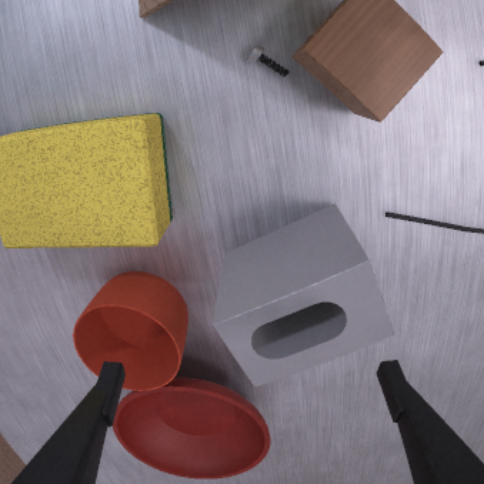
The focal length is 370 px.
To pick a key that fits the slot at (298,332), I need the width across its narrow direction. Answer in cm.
2.4
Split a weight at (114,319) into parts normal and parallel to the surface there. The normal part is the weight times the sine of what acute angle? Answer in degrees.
89
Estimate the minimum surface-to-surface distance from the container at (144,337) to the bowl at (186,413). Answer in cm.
0.5
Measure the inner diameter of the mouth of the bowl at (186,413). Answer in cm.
12.2
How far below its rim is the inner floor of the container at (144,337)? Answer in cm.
4.4
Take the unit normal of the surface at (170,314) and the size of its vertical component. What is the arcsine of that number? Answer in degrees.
1
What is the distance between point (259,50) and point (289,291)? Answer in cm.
12.7
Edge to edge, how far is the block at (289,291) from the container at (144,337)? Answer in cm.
4.1
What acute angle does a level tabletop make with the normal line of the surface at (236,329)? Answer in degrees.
90
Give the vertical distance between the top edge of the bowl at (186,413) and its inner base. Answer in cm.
3.1
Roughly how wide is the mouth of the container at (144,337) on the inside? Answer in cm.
7.1
